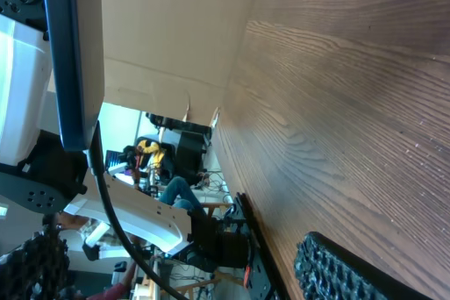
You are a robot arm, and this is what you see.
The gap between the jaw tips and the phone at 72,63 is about three inches.
